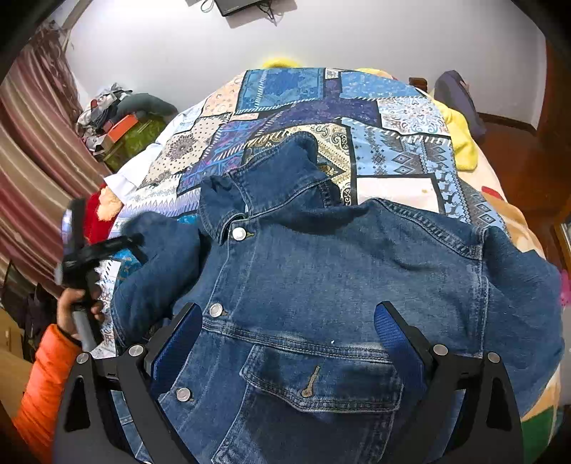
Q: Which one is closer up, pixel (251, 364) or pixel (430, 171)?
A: Pixel (251, 364) is in front.
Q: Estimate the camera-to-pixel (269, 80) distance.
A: Close to 0.543 metres.
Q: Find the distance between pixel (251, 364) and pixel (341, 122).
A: The distance is about 0.322 metres.
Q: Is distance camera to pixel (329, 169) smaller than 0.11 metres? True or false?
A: false
